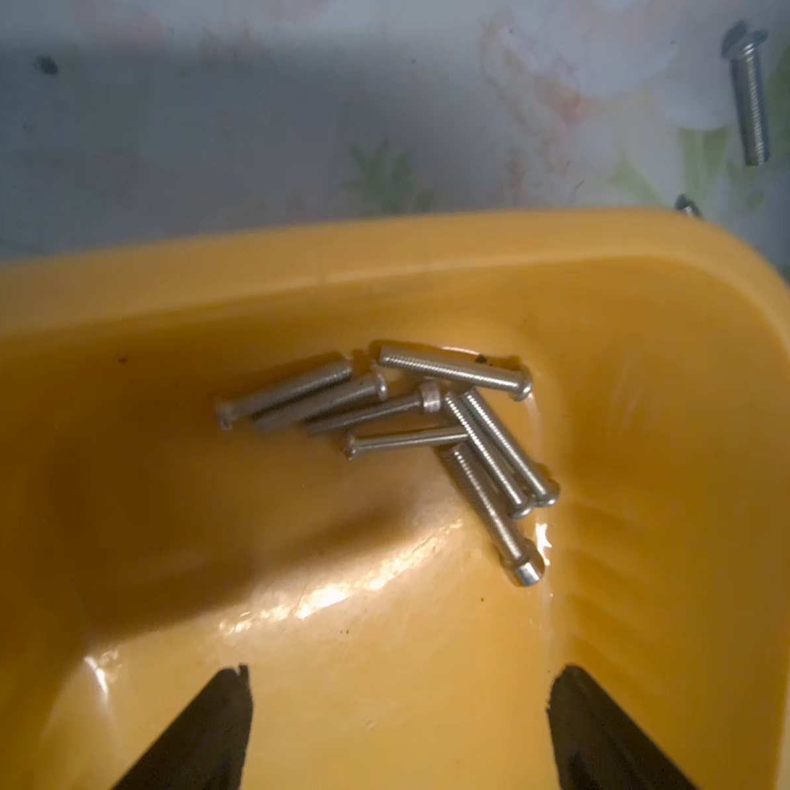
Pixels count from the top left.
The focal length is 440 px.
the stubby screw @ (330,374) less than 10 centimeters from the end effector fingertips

yep

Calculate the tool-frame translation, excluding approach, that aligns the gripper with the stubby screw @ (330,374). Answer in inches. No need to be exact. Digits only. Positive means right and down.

[-1, -2]

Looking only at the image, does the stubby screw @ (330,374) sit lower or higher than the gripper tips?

higher

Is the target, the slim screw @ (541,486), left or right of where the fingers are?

right

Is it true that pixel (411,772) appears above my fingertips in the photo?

nope

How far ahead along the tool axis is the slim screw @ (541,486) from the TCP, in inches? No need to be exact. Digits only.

2

